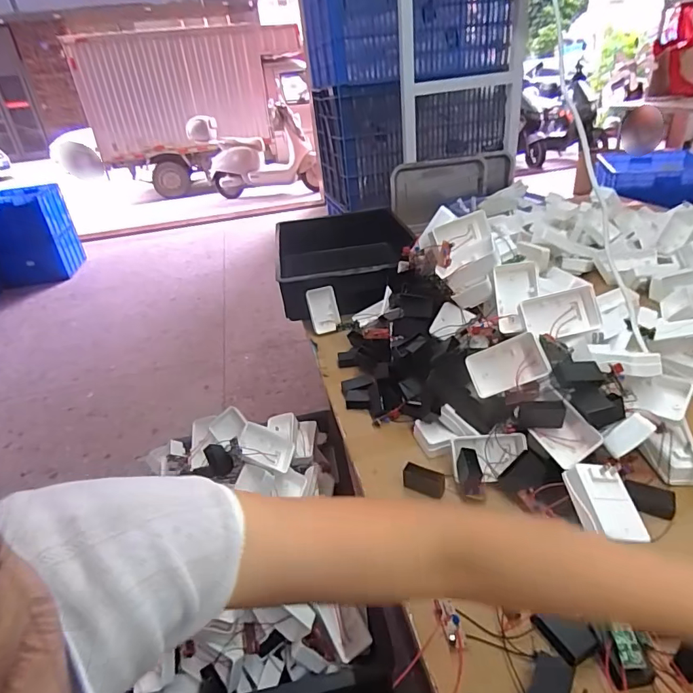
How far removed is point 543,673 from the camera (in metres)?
0.383

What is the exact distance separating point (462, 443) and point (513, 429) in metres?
0.063

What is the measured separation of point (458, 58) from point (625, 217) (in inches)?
31.35

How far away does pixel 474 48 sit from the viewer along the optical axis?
5.168ft

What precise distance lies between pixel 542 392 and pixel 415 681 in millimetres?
905

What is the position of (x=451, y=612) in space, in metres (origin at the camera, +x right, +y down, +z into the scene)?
(0.099, 0.251, 0.434)

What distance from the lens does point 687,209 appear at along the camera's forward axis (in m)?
1.039

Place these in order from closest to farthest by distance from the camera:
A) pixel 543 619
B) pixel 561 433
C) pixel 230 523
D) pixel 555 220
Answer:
pixel 230 523 < pixel 543 619 < pixel 561 433 < pixel 555 220

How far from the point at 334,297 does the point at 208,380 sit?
153.1 centimetres

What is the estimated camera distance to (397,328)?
723 millimetres

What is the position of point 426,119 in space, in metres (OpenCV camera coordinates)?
(0.277, -0.785, 1.589)

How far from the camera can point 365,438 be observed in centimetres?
66.5

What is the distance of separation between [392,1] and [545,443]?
4.994 feet

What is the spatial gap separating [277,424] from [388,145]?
1.131m

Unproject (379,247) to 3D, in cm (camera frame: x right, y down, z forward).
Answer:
(9.8, -29.3, 135.7)

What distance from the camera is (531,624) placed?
1.354ft

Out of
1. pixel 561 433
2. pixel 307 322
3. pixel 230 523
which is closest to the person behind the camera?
pixel 230 523

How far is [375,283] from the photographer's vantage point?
3.113ft

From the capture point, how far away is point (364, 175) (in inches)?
64.35

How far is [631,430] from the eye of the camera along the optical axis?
0.515 m

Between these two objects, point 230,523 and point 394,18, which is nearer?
point 230,523

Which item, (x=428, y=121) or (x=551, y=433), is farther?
(x=428, y=121)

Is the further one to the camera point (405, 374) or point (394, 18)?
point (394, 18)
